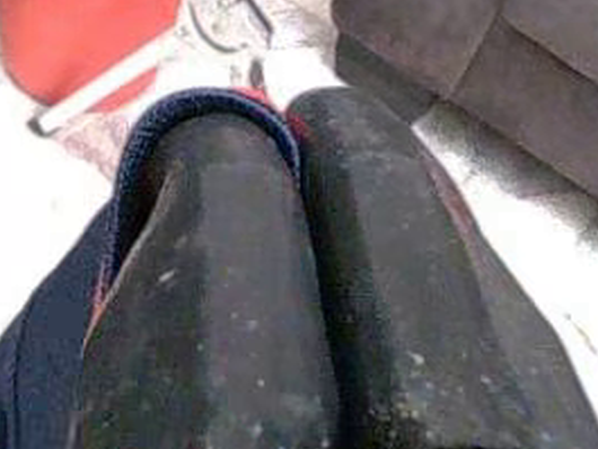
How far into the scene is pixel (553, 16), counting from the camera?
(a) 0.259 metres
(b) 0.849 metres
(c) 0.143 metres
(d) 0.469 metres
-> (b)
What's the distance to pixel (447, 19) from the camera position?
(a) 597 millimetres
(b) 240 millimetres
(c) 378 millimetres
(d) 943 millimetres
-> (d)
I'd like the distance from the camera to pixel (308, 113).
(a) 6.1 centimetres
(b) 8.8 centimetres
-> (b)
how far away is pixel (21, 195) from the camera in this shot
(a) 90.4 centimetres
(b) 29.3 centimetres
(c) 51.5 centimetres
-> (a)
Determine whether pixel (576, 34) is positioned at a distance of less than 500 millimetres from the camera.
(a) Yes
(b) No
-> (b)
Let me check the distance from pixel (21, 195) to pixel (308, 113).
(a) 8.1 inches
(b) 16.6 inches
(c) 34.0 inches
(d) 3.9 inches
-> (c)
